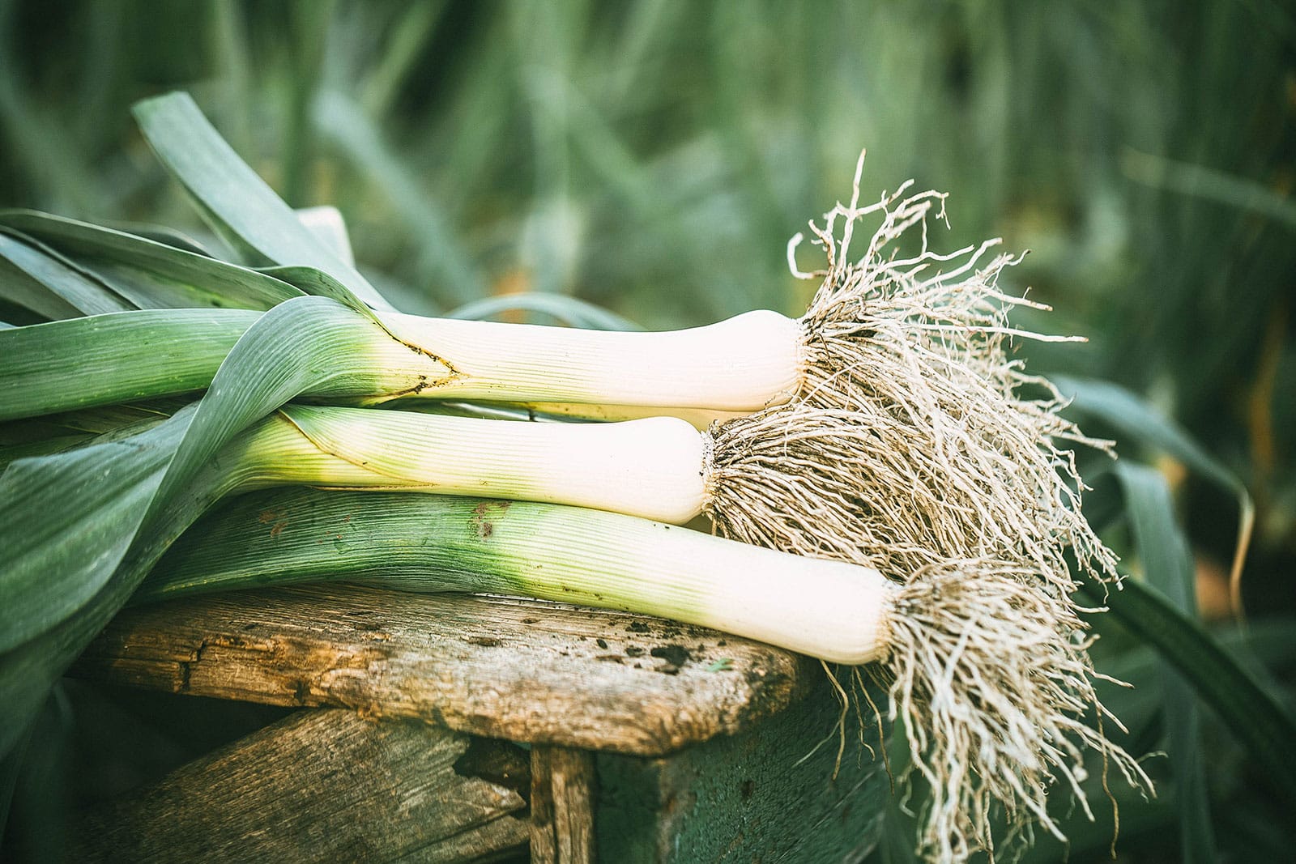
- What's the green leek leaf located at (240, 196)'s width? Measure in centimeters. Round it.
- Around 3 cm
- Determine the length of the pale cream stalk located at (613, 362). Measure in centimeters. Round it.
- Around 16 cm
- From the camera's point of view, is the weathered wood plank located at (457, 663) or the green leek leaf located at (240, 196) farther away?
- The green leek leaf
